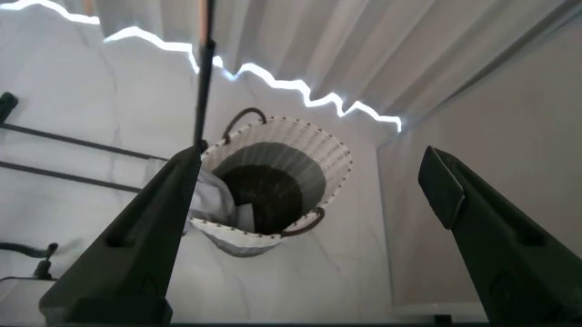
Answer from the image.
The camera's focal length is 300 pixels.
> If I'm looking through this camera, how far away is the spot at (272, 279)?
4 ft
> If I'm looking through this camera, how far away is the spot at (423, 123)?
4 ft
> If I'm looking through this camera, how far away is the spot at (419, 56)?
4 ft
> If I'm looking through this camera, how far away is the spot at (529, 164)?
3 ft
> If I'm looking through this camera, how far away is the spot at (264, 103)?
5 ft
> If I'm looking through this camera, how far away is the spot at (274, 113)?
5 ft
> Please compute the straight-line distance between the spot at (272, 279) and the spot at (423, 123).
3 ft
